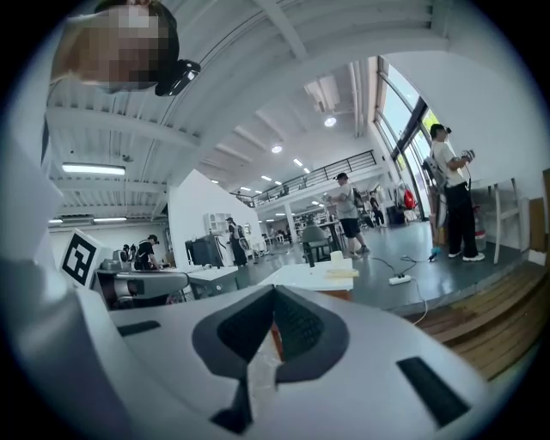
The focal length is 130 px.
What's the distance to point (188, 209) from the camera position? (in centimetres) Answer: 332.5
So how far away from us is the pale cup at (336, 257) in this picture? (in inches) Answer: 33.6
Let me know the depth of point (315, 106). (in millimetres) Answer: 3889
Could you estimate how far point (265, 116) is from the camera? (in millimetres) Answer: 5108
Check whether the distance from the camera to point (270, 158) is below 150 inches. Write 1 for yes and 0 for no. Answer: 0
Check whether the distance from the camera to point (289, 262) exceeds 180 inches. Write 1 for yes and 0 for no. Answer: 0
